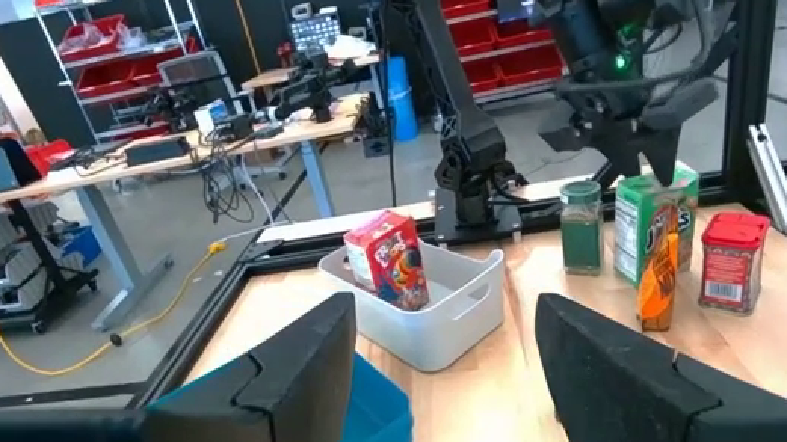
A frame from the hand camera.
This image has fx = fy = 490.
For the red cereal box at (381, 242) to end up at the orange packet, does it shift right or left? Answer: right
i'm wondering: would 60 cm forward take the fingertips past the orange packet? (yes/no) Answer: yes
